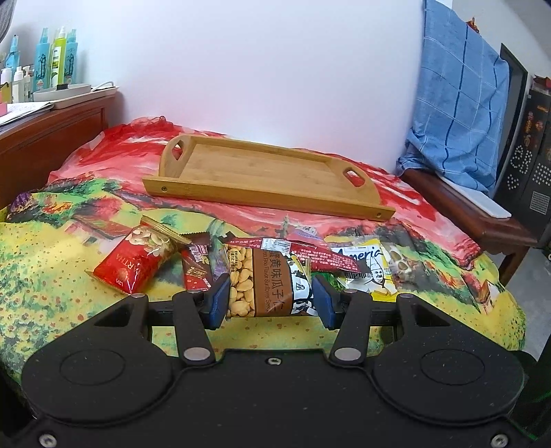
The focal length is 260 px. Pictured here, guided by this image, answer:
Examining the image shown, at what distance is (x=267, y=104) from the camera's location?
710 mm

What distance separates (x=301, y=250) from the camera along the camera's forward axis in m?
0.25

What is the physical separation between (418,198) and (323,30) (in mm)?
550

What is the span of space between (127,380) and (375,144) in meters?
0.89

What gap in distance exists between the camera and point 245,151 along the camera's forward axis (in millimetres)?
540

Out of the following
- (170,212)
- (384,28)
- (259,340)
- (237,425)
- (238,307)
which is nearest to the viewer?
(237,425)

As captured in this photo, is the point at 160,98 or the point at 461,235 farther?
the point at 160,98

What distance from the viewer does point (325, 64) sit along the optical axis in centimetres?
65.5

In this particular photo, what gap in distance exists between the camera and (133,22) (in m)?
0.51

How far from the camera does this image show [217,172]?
1.329 feet

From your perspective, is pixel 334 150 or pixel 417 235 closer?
pixel 417 235

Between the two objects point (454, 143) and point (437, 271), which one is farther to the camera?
point (454, 143)

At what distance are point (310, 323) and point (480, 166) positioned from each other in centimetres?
98.6

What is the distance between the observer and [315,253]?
248 millimetres

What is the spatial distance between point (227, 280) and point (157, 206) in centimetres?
21.7

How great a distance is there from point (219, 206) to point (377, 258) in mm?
206

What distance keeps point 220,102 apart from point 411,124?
63.9 cm

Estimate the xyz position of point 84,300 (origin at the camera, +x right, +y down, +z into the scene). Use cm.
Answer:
(-16.8, 7.4, 17.4)

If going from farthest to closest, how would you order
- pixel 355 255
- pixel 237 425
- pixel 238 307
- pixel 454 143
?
1. pixel 454 143
2. pixel 355 255
3. pixel 238 307
4. pixel 237 425

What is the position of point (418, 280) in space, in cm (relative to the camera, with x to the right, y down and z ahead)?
(18.7, 8.2, 29.0)

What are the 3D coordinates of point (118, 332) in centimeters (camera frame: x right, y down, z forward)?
(-4.7, 3.5, 6.1)

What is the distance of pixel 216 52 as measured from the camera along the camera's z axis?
24.08 inches

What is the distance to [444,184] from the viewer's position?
2.313ft
